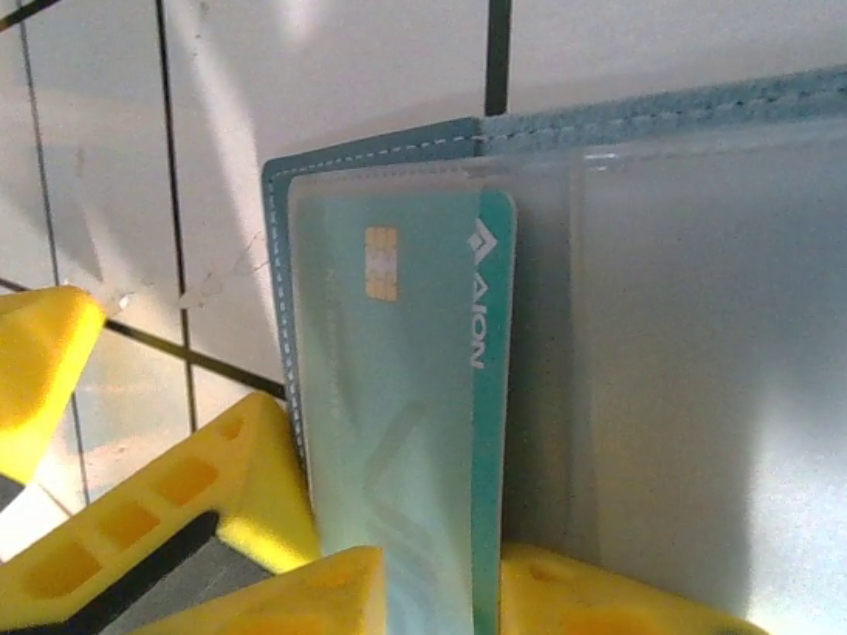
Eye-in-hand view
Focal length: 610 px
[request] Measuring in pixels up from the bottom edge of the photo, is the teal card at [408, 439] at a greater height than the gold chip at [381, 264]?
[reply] No
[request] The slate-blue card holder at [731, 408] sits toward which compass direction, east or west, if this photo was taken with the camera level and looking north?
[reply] East
